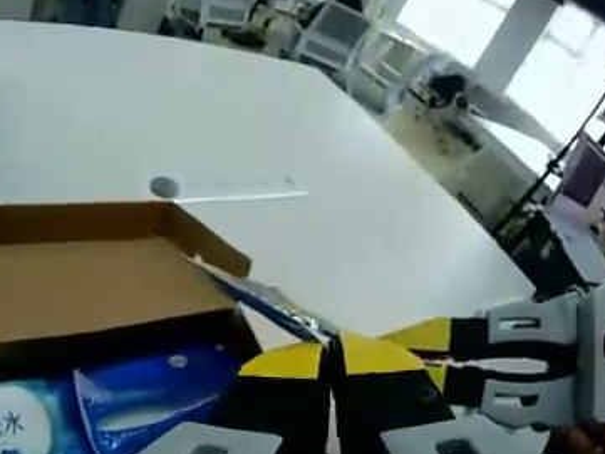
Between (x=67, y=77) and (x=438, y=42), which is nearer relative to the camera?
(x=67, y=77)

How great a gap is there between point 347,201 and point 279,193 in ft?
0.440

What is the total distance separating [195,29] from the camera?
230.9 cm

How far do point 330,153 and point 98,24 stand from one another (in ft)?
8.387

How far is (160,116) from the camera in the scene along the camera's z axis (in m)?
0.545

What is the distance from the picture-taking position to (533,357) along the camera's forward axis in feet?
0.534

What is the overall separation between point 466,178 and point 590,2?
3.768m

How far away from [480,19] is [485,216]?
378.0 cm

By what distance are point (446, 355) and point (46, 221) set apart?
347mm

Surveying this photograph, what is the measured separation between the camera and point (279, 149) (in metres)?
0.638

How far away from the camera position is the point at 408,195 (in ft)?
2.428

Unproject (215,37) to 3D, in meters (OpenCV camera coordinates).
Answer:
(-0.750, -1.544, 2.587)

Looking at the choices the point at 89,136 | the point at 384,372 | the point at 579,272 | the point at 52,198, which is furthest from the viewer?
the point at 579,272

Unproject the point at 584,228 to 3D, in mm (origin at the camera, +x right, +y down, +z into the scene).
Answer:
(899, 38, 882)

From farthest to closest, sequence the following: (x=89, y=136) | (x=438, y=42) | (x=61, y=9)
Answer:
(x=438, y=42) → (x=61, y=9) → (x=89, y=136)

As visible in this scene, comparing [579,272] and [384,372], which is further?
[579,272]

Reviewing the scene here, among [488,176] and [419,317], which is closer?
[419,317]

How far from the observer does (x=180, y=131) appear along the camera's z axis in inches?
21.30

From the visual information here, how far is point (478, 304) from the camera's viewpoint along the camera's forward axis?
0.563 metres

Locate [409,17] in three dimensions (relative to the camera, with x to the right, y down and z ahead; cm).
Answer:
(171.4, -334.0, 481.2)

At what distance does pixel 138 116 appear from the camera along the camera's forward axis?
51.7 centimetres

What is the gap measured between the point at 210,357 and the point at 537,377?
226 mm

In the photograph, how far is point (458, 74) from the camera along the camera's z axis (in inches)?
156.96
